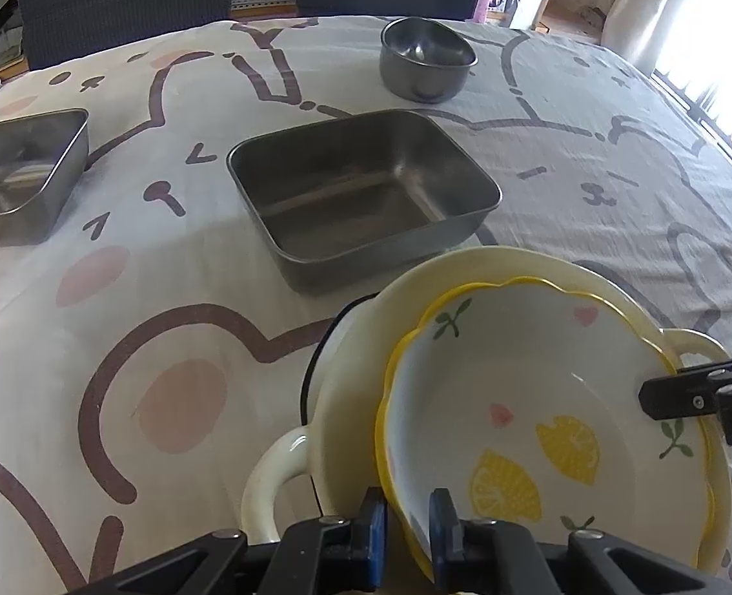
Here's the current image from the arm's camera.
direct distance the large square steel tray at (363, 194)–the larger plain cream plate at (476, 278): 14.6 cm.
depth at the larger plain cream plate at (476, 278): 19.0 cm.
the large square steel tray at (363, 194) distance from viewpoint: 31.5 cm.
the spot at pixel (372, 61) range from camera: 43.7 cm.
